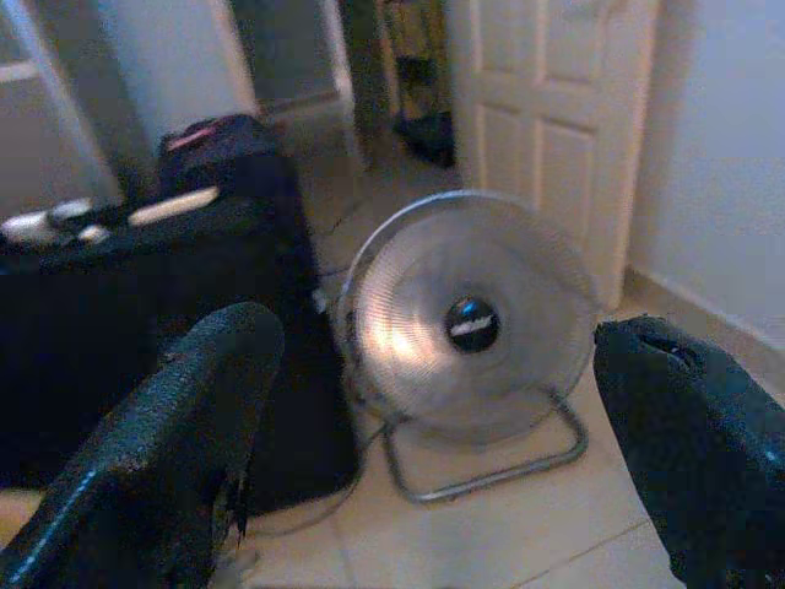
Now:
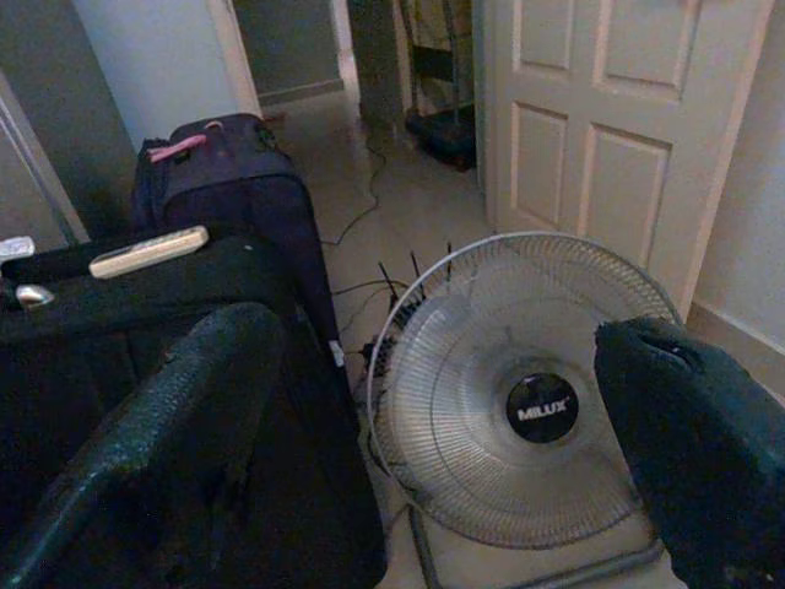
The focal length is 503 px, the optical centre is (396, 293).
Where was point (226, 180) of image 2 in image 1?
[229, 158]
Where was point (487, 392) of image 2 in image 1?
[430, 312]
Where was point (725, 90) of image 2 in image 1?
[630, 84]
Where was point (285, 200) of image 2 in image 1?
[274, 173]
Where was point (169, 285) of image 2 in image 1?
[188, 223]
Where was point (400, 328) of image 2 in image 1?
[363, 267]
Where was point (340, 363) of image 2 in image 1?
[322, 309]
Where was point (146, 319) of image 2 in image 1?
[173, 243]
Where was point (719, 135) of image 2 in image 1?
[629, 120]
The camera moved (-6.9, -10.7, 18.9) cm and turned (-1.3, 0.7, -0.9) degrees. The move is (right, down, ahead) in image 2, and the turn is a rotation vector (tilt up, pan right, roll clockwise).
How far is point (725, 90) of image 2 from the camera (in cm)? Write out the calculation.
In image 1: (630, 84)
Lens distortion: small
Without the rotation = (630, 84) rotated by (1.3, -0.7, 0.9) degrees = (628, 75)
Shift in x = 628 - 725 = -97 px
Pixels from centre = 628 - 396 = 232 px
Depth = (focal length × move right - pixels from centre × move ahead) / shift = (503 × (-6.9) - 232 × 18.9) / (-97) = (-3470.7 - 4384.8) / (-97) = -7855.5 / (-97) = 81.0 cm
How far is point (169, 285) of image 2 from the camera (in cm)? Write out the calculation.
In image 1: (188, 223)
Lens distortion: small
Without the rotation = (188, 223) rotated by (1.3, -0.7, 0.9) degrees = (181, 208)
Shift in y = 208 - 285 = -77 px
Pixels from centre = 208 - 293 = -85 px
Depth = (focal length × move down - pixels from centre × move ahead) / shift = (503 × (-10.7) - (-85) × 18.9) / (-77) = (-5382.1 - (-1606.5)) / (-77) = -3775.6 / (-77) = 49.0 cm
